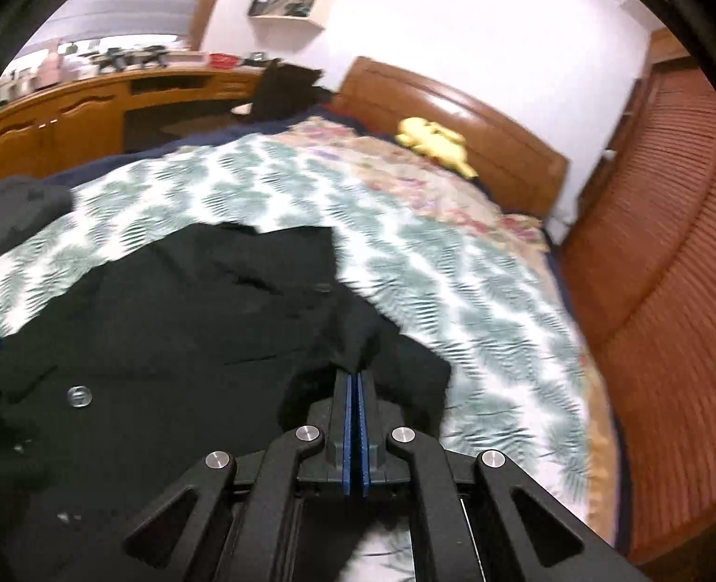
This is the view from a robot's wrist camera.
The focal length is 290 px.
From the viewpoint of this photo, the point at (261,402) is 28.2 cm away.
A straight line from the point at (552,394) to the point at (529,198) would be 144.9 cm long.
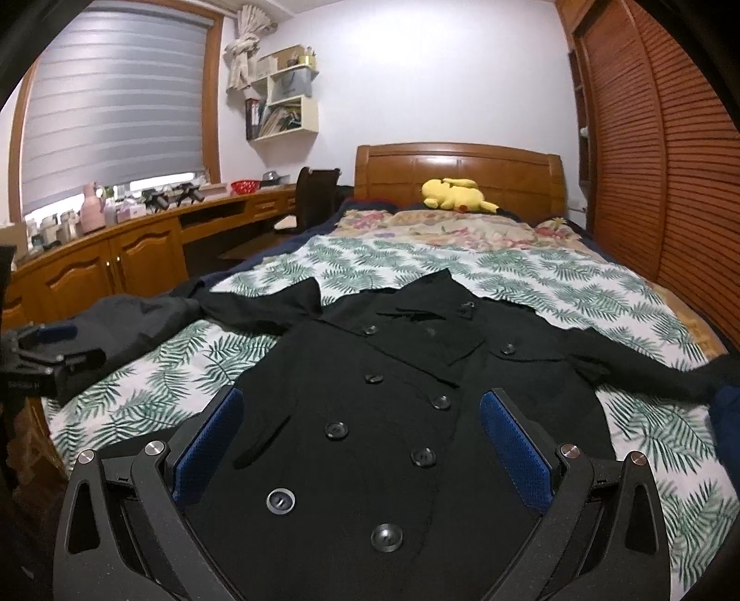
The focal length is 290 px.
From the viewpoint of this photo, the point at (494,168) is 159.8 cm away.
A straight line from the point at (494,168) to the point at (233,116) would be 200.1 cm long.
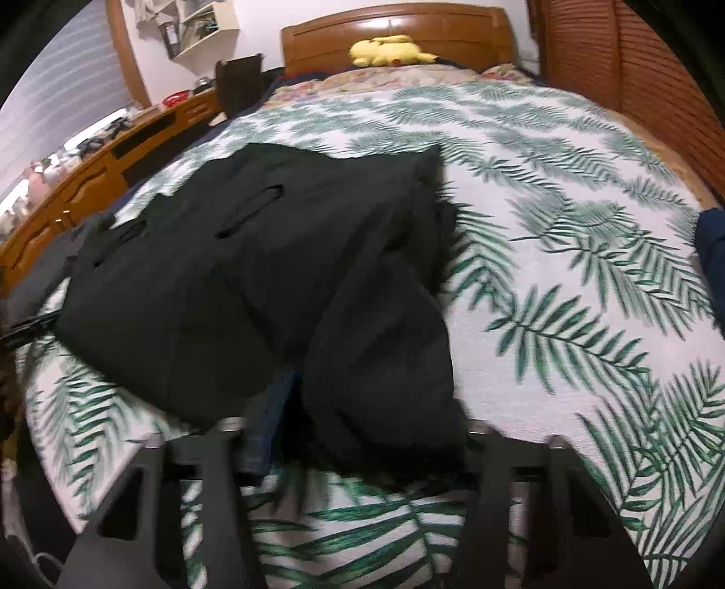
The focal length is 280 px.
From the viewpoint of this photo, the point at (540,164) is 26.0 cm away.
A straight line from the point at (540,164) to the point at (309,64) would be 182.9 cm long.
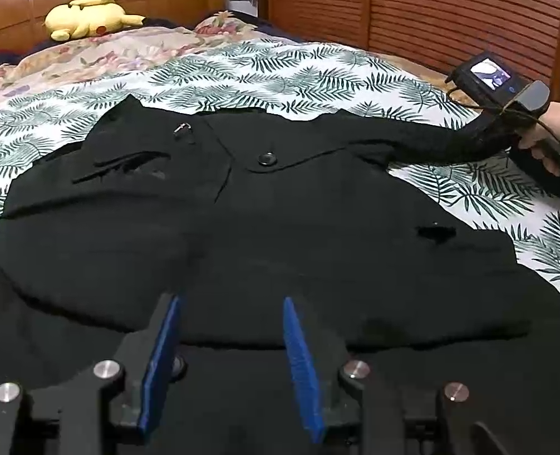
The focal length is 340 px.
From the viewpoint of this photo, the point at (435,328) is 21.8 cm away.
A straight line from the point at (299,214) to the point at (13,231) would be 29.5 cm long.
